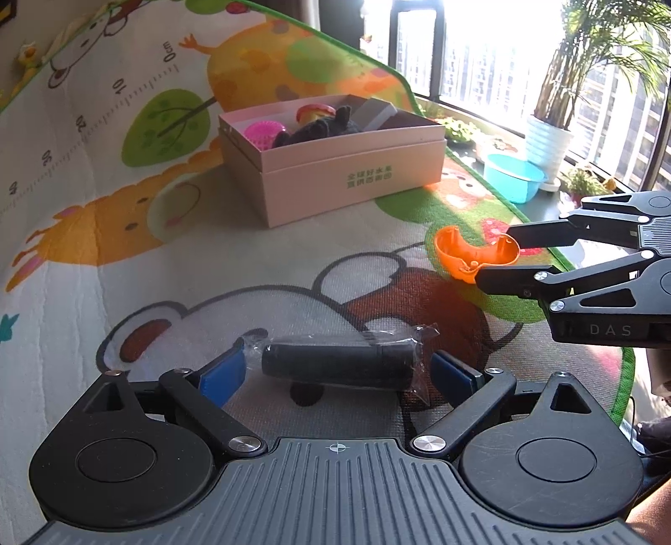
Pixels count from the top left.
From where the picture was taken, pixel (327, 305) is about 20 centimetres away.
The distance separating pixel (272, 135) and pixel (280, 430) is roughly 29 centimetres.
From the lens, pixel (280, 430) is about 14 centimetres away.
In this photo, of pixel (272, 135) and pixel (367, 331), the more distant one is pixel (272, 135).
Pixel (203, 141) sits 43 centimetres from the camera.
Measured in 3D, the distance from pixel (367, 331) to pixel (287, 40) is 53 centimetres.
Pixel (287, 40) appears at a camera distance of 44 centimetres.
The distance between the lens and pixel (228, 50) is 41 centimetres.
